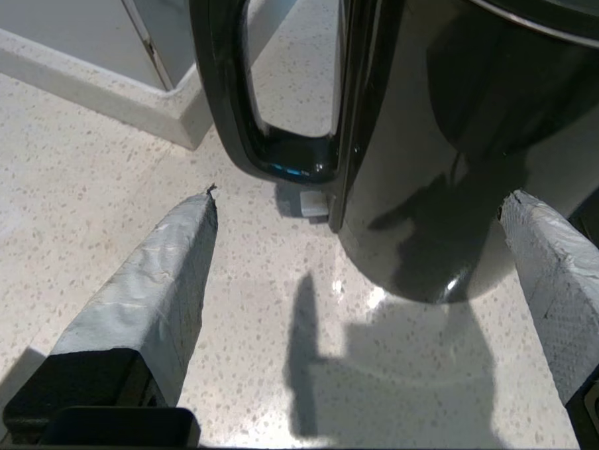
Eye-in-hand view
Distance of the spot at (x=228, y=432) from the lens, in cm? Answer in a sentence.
The camera sees the spot at (x=228, y=432) at a depth of 25.7 cm.
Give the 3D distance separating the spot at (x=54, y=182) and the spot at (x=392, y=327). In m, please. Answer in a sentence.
The distance of the spot at (x=54, y=182) from the spot at (x=392, y=327) is about 0.277 m.
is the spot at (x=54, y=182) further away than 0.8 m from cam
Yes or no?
No.
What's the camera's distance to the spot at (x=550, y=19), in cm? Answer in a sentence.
The spot at (x=550, y=19) has a depth from the camera of 9.7 cm.
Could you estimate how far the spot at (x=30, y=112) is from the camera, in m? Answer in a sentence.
Looking through the camera, the spot at (x=30, y=112) is about 0.374 m away.
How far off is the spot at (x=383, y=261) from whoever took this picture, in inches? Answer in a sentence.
The spot at (x=383, y=261) appears at a camera distance of 10.0 in.
